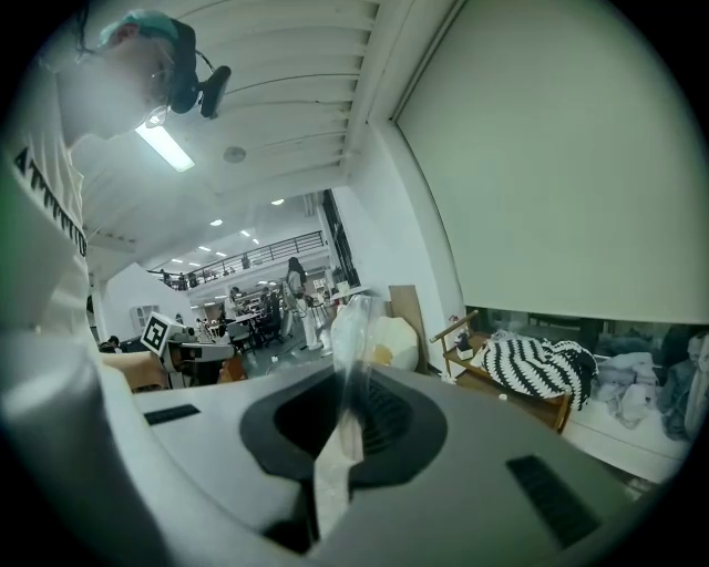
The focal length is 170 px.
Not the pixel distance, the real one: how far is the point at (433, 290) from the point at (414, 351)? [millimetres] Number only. 692
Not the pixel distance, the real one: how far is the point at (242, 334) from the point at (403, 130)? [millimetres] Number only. 4213
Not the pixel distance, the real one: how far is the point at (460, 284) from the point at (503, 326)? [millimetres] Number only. 722
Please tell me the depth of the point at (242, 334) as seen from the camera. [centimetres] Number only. 308.5
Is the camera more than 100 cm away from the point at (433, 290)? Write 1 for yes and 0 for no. 1
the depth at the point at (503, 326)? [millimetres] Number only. 1316
